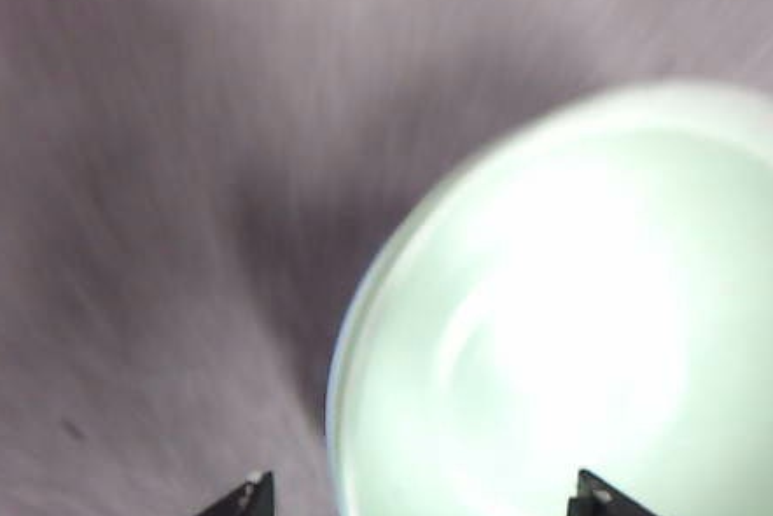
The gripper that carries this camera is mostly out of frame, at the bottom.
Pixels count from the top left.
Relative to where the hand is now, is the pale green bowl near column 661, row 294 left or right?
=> right
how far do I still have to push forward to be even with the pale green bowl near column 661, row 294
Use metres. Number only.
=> 0.118
